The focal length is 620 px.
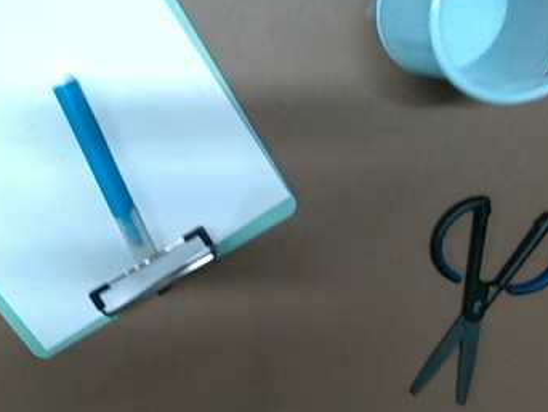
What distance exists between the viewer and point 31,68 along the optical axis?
0.382 m

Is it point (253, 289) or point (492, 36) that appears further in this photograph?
point (253, 289)

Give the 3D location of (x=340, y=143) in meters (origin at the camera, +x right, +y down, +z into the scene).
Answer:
(0.043, -0.041, 0.426)

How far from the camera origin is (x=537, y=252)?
18.35 inches

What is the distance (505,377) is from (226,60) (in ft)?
1.045

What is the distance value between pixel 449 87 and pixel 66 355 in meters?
0.325

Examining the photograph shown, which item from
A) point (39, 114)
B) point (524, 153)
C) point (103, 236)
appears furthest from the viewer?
point (524, 153)

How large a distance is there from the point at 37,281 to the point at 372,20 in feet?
0.930

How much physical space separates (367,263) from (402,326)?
0.192ft

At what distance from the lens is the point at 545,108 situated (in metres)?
0.438

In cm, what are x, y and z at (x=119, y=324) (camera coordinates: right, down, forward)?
(-11.3, 8.7, 44.0)

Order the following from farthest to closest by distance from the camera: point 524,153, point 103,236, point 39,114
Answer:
point 524,153
point 103,236
point 39,114

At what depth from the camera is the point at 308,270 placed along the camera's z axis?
44.8 cm

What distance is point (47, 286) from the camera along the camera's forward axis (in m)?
0.422

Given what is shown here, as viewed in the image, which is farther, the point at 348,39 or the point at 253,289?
the point at 253,289

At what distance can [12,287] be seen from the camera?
419 mm

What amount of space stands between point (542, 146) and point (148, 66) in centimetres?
26.8

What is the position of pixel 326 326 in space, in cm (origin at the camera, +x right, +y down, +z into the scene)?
(3.7, 8.9, 46.2)

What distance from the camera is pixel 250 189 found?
1.388 feet

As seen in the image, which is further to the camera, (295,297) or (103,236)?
(295,297)

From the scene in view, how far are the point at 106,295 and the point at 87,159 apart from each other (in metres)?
0.100

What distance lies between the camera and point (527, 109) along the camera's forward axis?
0.437m

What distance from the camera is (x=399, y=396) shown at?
1.596ft
